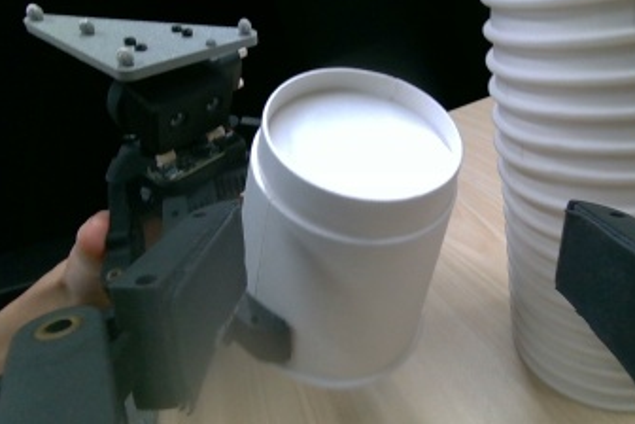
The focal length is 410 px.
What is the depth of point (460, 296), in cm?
27.7
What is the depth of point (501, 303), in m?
0.263
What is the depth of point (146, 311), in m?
0.062
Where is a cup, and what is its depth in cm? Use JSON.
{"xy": [352, 226], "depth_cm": 11.4}
